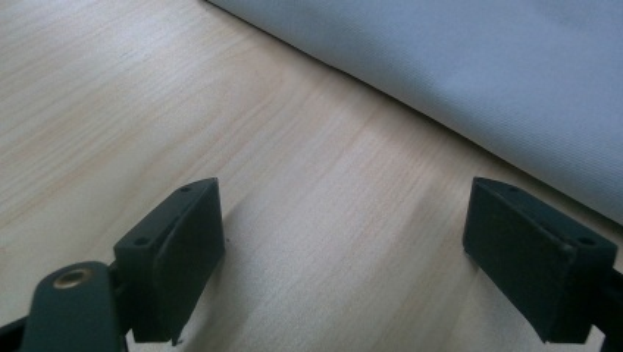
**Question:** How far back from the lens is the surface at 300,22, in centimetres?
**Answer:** 13.4

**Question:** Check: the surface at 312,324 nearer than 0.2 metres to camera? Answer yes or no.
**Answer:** yes

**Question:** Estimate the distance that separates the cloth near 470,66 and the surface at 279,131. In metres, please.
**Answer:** 0.074

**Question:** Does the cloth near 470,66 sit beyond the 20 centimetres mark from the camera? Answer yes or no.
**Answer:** no

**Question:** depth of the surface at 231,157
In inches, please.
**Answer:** 4.7

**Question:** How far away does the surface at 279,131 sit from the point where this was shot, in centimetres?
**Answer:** 12.6

